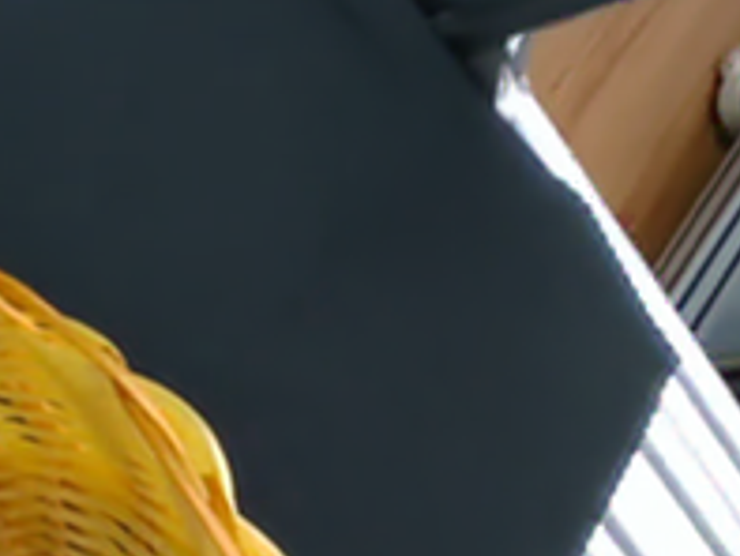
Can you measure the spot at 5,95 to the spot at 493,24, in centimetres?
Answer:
19.8
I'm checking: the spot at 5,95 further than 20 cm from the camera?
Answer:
yes
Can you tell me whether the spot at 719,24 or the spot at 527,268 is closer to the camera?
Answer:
spot at 527,268
